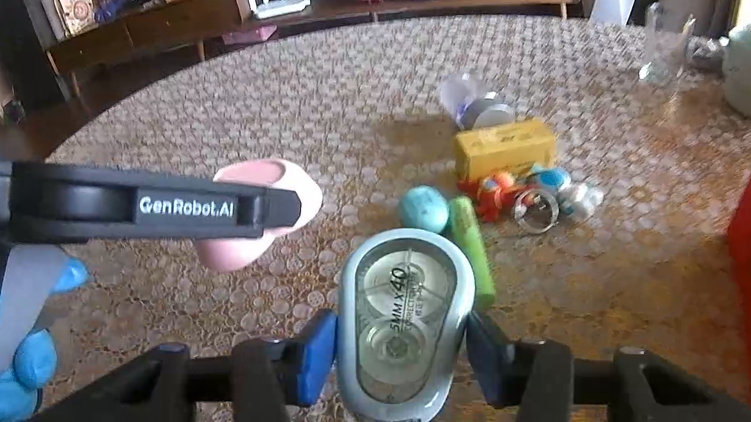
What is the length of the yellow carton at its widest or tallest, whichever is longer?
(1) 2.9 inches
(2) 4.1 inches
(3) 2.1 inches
1
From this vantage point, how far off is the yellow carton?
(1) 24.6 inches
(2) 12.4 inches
2
